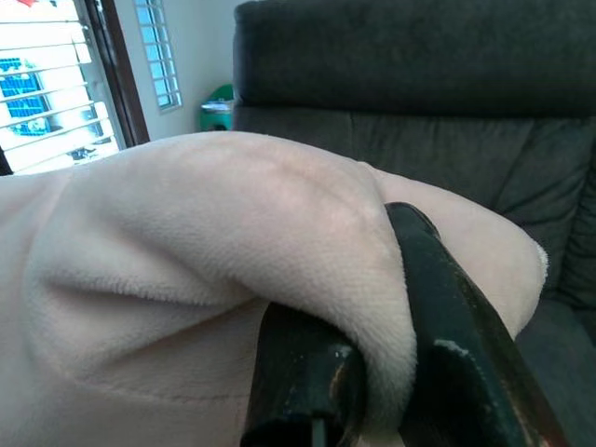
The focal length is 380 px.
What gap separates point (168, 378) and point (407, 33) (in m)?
0.70

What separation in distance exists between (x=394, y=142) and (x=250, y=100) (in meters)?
0.33

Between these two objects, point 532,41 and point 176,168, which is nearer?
point 176,168

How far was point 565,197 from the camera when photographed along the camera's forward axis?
64.2 cm

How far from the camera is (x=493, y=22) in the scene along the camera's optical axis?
0.60 metres

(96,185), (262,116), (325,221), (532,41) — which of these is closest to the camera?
(325,221)

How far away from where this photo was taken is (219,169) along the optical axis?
0.07m

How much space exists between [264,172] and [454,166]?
681 millimetres

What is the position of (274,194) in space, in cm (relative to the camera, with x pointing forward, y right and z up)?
(6.0, -0.4, 0.4)

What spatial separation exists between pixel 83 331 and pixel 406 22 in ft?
2.31

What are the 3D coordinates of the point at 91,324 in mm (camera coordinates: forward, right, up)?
(74, -41, -21)

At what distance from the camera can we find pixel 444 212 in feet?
0.33

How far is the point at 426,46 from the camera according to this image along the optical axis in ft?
2.08

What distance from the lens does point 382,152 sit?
0.71 m

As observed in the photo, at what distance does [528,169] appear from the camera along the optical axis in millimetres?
649

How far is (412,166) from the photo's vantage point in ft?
2.28

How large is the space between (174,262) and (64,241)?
0.092 feet

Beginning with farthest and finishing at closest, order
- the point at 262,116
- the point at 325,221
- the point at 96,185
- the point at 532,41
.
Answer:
the point at 262,116, the point at 532,41, the point at 96,185, the point at 325,221

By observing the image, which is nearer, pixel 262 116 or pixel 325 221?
pixel 325 221

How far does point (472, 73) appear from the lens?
628 millimetres

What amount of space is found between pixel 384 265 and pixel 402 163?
2.216 feet

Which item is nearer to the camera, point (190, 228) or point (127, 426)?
point (190, 228)

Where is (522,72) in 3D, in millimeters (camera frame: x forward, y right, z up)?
(609, 367, 237)
